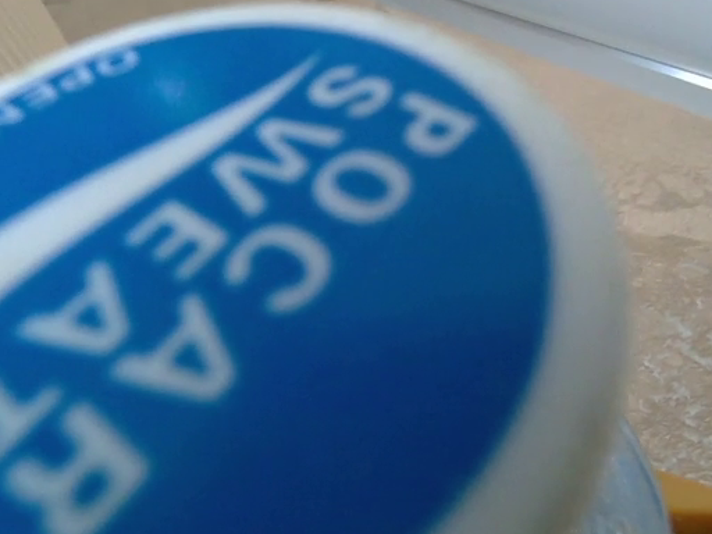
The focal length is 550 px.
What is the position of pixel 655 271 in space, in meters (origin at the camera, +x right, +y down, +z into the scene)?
(0.107, 0.002, 0.191)

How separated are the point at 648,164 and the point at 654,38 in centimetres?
15.4

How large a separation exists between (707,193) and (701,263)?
0.034 metres

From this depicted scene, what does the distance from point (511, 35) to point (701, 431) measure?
0.740 ft

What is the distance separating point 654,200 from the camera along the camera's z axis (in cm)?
20.9

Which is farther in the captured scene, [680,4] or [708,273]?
[680,4]

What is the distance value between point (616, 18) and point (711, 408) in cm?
27.1

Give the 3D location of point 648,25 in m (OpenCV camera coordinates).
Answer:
(0.175, -0.144, 0.323)

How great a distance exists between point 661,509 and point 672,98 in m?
0.229

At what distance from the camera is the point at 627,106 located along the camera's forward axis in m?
0.242

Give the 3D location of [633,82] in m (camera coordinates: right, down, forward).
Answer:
(0.130, -0.086, 0.253)

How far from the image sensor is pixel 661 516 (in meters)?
0.067

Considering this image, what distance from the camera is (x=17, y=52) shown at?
0.786ft

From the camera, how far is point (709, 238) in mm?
194

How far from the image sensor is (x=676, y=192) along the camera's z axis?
20.9 centimetres

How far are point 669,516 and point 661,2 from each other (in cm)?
33.4

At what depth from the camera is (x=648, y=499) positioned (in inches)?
2.74

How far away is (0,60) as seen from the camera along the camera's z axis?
23.4 centimetres

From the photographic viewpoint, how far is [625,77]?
257 mm
